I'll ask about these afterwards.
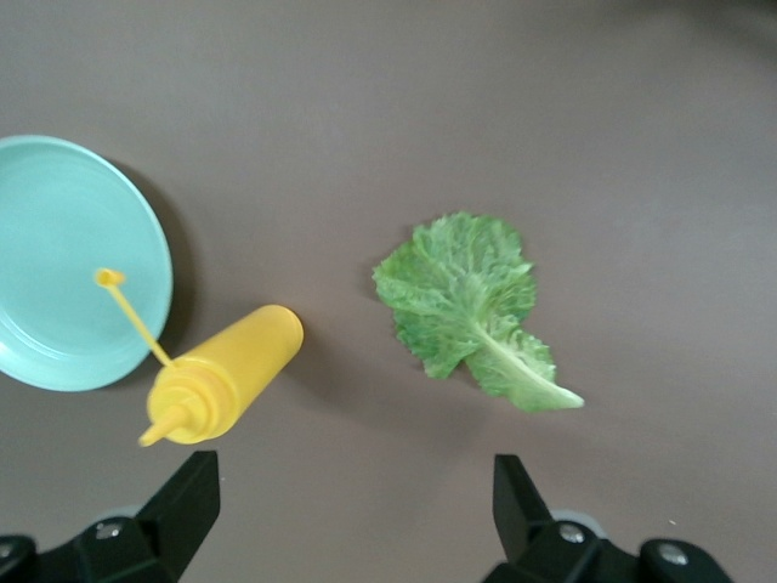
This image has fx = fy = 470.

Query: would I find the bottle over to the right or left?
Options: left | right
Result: left
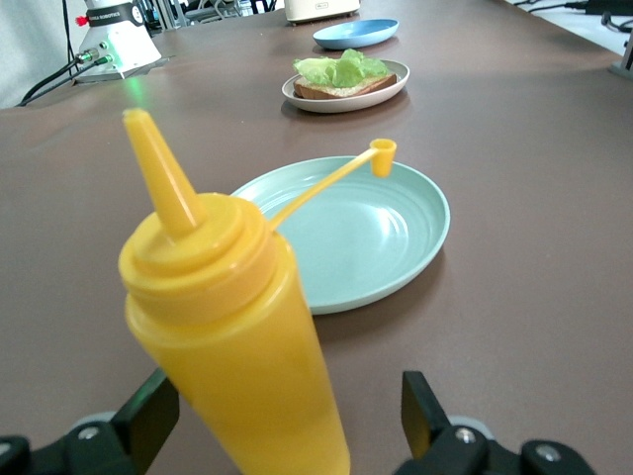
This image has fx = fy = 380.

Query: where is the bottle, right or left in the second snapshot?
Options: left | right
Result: left
